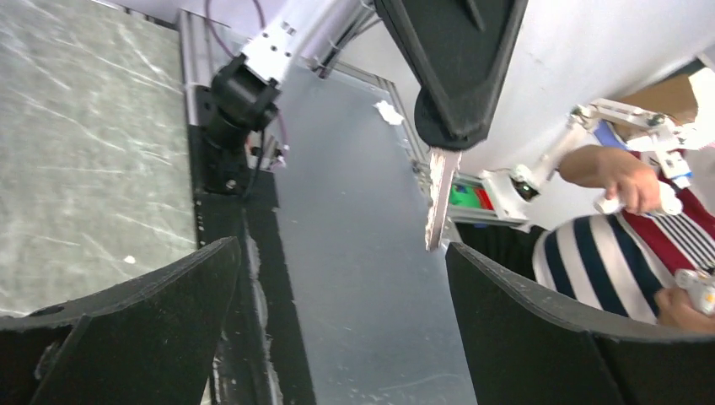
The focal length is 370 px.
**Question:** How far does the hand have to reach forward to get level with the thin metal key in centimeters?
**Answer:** Projected onto the approach axis, the distance from the fingertips to the thin metal key comes to 1.2 cm.

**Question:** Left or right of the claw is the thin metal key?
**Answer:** In the photo, the thin metal key is found to the right of the gripper.

